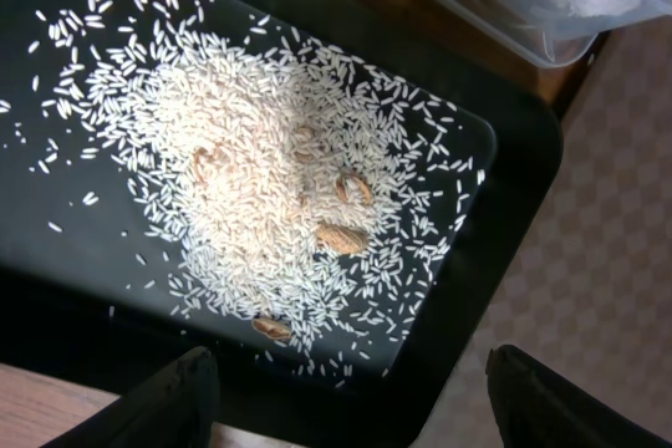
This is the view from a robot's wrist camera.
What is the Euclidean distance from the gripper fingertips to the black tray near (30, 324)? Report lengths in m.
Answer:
0.17 metres
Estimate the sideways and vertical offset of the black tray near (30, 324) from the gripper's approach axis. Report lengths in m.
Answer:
0.15 metres left, 0.05 metres down
